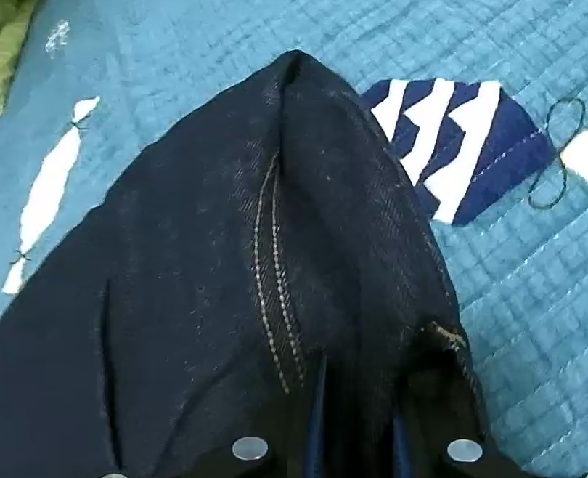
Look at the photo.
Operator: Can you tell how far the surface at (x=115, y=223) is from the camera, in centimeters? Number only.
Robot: 21.3
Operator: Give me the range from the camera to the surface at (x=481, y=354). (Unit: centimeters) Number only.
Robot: 13.3
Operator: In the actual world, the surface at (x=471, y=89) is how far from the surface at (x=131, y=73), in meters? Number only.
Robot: 0.250
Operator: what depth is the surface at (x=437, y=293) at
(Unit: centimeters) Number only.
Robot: 11.5
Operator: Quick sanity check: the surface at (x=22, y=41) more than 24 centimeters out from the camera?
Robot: yes
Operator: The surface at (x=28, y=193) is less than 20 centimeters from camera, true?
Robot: no
